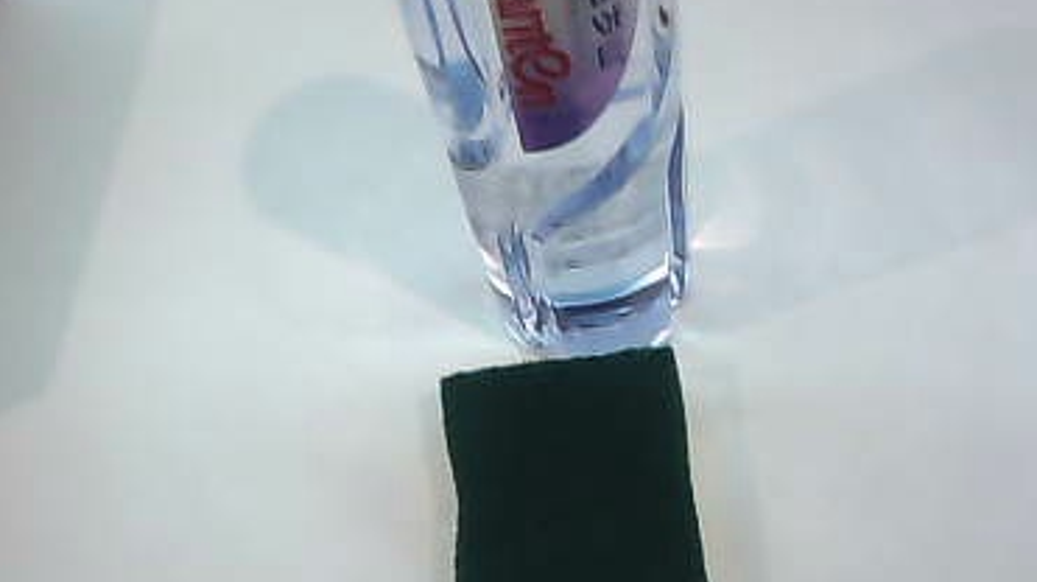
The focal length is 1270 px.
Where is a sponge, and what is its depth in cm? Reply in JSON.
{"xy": [582, 538], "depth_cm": 34.4}
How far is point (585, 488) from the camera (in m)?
0.351
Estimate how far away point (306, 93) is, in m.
0.478
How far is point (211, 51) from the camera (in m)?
0.500
